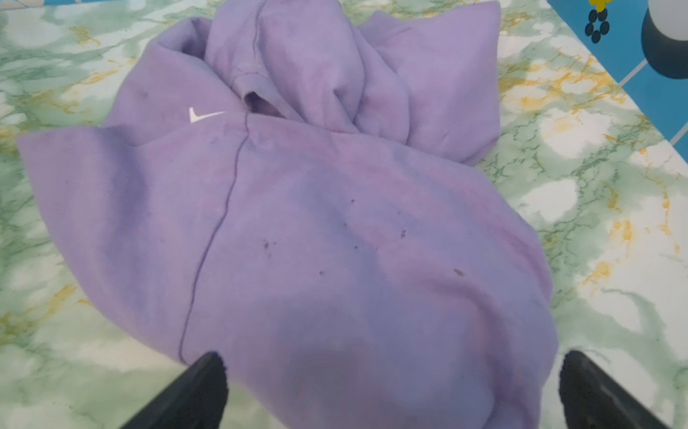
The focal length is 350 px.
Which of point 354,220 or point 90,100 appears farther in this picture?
point 90,100

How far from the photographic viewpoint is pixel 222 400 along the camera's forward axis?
0.352 ft

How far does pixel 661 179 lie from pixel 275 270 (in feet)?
0.798

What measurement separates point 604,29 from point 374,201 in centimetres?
34.2

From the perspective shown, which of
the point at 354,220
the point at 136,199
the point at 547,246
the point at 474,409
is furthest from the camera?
the point at 547,246

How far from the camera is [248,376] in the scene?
0.133 metres

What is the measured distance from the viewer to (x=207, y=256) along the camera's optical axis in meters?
0.143

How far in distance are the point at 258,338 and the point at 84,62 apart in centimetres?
27.7

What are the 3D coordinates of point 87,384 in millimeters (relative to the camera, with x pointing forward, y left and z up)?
(175, 109, -67)

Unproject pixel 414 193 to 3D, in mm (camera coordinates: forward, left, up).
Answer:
(147, -31, 9)

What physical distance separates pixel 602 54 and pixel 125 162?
414 millimetres

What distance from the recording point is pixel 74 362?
0.180 meters

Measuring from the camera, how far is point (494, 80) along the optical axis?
0.208 metres

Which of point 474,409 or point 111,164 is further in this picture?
point 111,164

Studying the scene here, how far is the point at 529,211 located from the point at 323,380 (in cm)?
14.8

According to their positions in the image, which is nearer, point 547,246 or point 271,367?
point 271,367

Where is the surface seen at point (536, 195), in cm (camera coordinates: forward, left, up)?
(20.2, -12.0, 1.1)

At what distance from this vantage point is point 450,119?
0.190 metres

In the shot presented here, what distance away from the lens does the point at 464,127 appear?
0.636 feet

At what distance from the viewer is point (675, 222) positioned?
7.38 inches

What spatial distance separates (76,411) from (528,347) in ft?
0.603

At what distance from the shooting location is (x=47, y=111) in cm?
26.2

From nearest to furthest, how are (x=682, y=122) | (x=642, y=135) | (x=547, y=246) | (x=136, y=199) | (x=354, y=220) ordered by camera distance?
1. (x=354, y=220)
2. (x=136, y=199)
3. (x=547, y=246)
4. (x=642, y=135)
5. (x=682, y=122)
